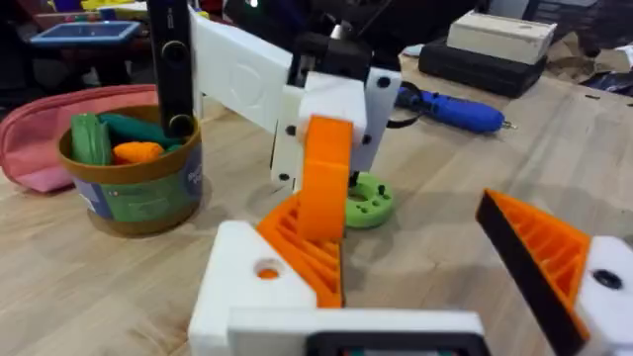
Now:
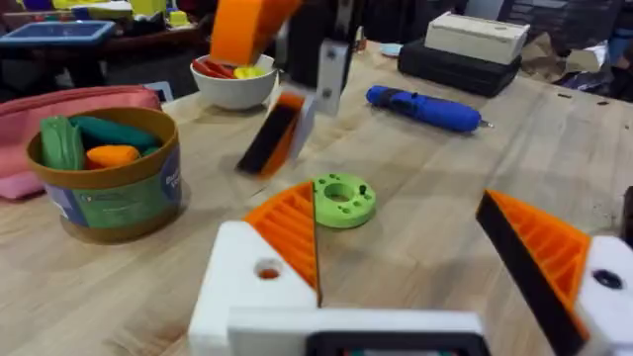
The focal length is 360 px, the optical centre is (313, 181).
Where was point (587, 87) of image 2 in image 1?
[617, 88]
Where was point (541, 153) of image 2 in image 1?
[566, 155]
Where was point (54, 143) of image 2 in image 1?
[84, 139]
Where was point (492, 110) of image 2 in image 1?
[515, 111]
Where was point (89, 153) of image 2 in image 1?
[116, 149]
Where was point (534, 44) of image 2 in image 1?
[561, 43]
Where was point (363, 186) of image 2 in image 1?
[382, 186]
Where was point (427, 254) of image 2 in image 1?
[446, 255]
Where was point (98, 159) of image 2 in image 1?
[124, 155]
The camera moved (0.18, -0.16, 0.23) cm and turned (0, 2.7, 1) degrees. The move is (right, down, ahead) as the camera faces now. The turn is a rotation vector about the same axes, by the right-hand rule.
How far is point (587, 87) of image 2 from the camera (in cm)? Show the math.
Same point in image 1: (617, 88)
Lens distortion: small
Corrected for the turn = (617, 88) rotated by (0, -2.7, -1) degrees = (587, 87)
Parallax in x = 587 − 587 = 0 px, too small to triangulate
Depth ≈ 138.7 cm
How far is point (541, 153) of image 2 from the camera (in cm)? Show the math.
Same point in image 1: (566, 155)
Lens distortion: small
Corrected for the turn = (566, 155) rotated by (0, -2.7, -1) degrees = (541, 152)
Parallax in y = 152 − 153 = -1 px, too small to triangulate
Depth ≈ 57.5 cm
